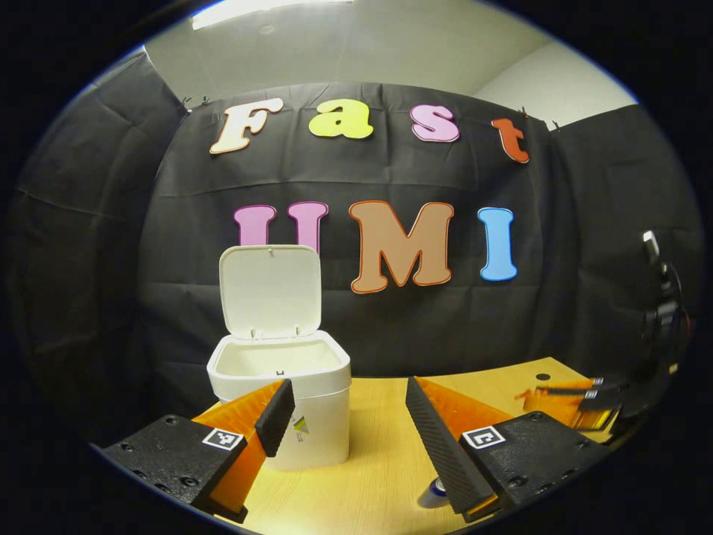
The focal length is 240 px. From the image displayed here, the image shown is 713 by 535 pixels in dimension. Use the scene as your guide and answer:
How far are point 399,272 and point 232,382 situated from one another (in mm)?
553

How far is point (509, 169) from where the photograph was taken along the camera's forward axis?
24.87 inches

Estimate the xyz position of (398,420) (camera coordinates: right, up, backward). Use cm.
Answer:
(10.2, -41.1, -44.1)

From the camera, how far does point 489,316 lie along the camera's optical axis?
67.7 cm

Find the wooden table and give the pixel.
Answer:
(382, 461)

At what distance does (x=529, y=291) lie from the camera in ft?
2.129

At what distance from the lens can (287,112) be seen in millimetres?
673

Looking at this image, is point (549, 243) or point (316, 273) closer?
point (316, 273)

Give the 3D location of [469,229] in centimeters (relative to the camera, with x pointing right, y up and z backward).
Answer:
(35.5, 13.5, -67.3)

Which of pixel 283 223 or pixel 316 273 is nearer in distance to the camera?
pixel 316 273

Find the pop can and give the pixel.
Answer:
[431,493]

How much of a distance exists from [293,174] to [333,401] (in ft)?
2.256

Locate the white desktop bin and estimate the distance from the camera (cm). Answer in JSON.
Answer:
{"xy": [321, 421], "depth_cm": 25.8}

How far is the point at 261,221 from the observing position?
26.28 inches

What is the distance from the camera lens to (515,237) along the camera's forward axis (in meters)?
0.653

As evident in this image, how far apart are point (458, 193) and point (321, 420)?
0.749m

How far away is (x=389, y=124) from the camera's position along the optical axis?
26.51 inches

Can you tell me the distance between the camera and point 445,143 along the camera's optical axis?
658mm

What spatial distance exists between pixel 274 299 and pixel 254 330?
0.253 feet
